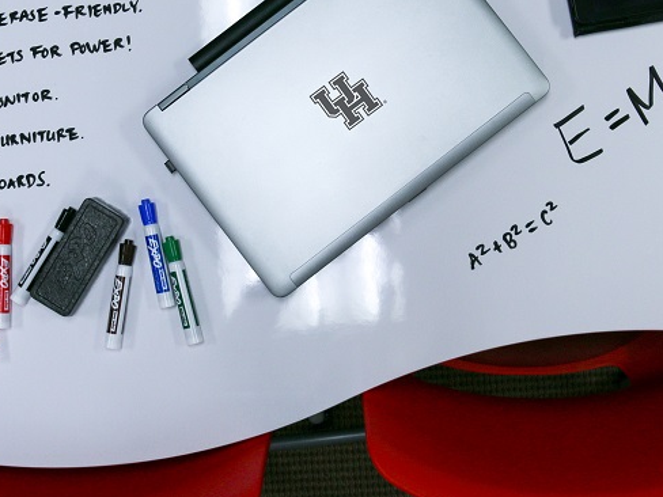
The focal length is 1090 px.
how long the green marker near (182, 291) is in inches? 4.8 inches.
how long the blue marker near (155, 253) is in inches? 4.8 inches.
how long the black eraser near (78, 257) is in inches? 5.1 inches.
how long the black marker near (120, 296) is in inches? 4.7 inches.
